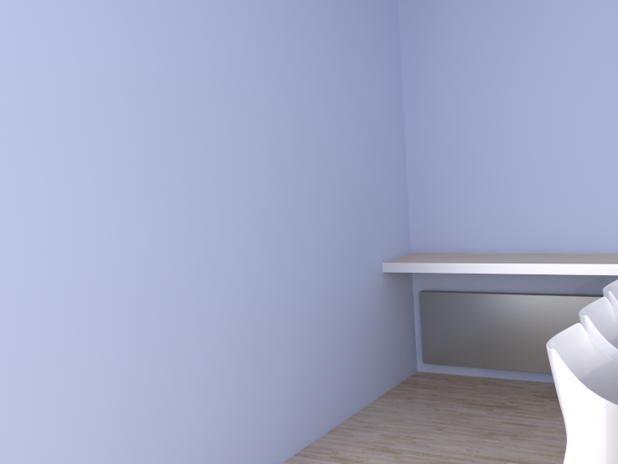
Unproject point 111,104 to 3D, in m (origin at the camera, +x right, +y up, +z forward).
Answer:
(-0.73, 0.47, 2.80)

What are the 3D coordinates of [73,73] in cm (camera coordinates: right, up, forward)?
(-82, 55, 265)

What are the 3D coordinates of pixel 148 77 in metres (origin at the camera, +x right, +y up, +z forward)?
(-0.63, 0.61, 2.97)

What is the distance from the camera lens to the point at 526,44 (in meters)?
4.59

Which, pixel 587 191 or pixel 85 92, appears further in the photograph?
pixel 587 191

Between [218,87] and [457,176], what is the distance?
2103mm

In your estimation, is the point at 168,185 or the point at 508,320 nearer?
the point at 168,185

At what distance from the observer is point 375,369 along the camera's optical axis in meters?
4.63

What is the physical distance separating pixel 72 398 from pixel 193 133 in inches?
47.4

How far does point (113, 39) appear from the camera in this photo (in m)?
2.81

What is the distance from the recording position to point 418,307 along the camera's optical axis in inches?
202

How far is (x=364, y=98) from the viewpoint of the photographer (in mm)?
4553

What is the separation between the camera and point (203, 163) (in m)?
3.24

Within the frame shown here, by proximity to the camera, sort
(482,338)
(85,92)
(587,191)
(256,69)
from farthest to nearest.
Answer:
(482,338), (587,191), (256,69), (85,92)

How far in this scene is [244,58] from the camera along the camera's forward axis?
3.51 metres

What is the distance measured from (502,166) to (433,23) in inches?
41.2

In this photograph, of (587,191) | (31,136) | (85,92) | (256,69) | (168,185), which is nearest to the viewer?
(31,136)

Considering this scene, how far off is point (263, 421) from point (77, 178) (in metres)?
1.57

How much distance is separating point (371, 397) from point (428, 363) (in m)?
0.65

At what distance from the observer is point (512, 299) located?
185 inches

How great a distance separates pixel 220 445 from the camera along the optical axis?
10.8ft

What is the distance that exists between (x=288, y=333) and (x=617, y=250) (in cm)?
210

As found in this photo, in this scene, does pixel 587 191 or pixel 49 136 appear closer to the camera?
pixel 49 136
